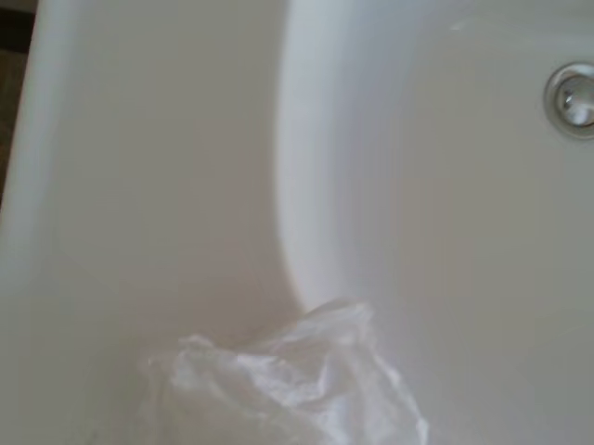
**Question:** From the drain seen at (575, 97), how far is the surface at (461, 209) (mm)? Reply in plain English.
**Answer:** The estimated distance from the surface at (461, 209) to the drain seen at (575, 97) is 108 mm.

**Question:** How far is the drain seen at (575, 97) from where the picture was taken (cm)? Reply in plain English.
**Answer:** In camera coordinates, the drain seen at (575, 97) has a depth of 37.4 cm.

